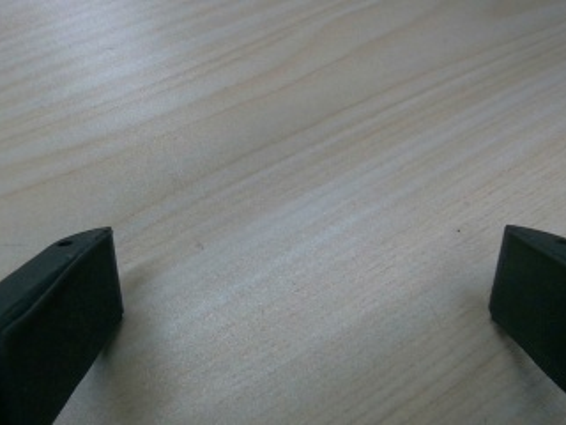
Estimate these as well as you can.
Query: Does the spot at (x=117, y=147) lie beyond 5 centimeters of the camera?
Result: Yes
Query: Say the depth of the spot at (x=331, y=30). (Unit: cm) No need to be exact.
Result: Roughly 16 centimeters
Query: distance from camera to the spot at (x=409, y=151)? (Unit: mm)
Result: Roughly 131 millimeters
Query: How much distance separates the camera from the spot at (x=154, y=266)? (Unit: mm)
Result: Roughly 115 millimeters
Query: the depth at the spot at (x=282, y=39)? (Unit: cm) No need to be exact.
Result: Roughly 15 centimeters
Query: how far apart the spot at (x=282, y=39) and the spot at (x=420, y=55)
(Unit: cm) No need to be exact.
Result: Roughly 5 centimeters
